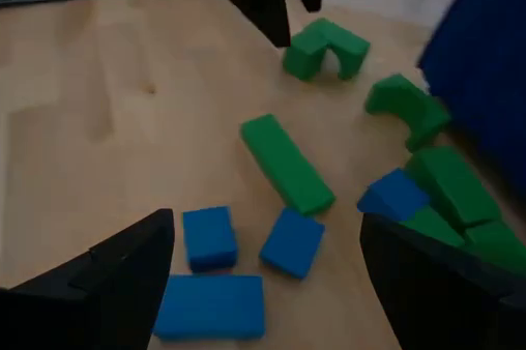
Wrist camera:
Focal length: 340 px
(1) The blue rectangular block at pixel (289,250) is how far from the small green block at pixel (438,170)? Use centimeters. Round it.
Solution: 12
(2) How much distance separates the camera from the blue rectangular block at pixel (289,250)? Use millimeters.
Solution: 205
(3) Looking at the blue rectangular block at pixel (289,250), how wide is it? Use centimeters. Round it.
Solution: 3
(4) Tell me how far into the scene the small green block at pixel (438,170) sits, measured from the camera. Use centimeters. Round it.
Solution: 23
